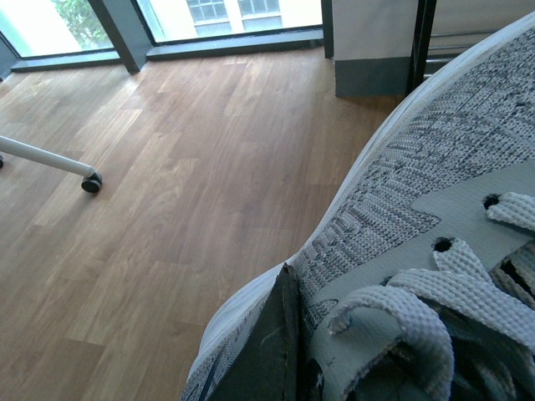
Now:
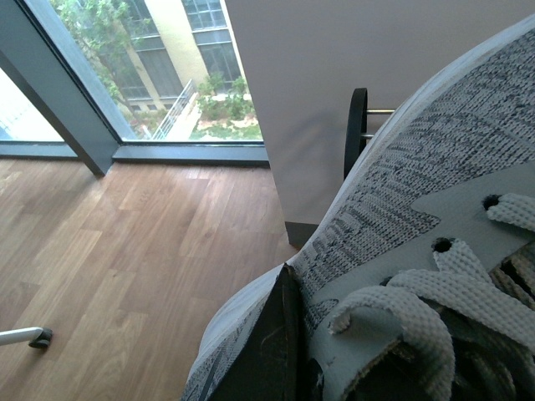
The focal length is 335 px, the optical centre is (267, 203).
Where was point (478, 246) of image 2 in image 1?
on the gripper
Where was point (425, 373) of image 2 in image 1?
on the gripper
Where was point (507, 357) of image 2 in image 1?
on the gripper
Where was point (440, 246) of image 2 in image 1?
on the gripper
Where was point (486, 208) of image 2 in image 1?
on the gripper
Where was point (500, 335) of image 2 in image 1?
on the gripper
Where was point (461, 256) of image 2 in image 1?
on the gripper
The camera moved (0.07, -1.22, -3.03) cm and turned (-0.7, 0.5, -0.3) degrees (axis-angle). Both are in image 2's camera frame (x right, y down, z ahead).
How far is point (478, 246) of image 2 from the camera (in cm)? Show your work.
In image 1: it moves with the camera, so can't triangulate
Depth by eye ≈ 6.7 cm
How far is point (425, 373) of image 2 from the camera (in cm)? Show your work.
In image 1: it moves with the camera, so can't triangulate
Depth by eye ≈ 6.1 cm
